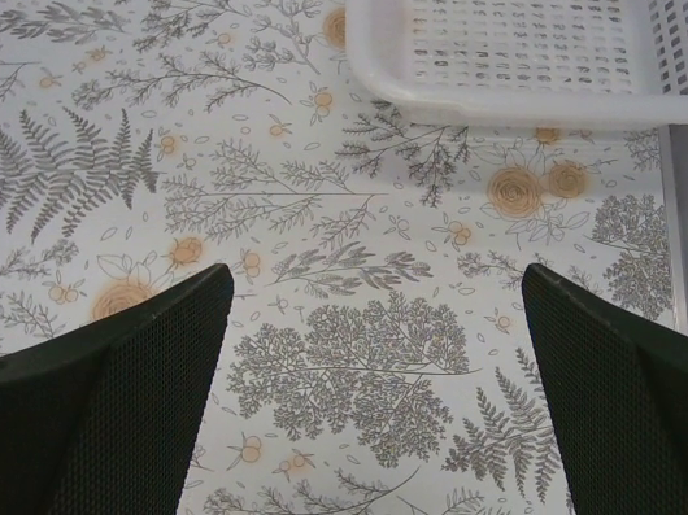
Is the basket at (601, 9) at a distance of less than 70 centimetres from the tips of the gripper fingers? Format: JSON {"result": true}
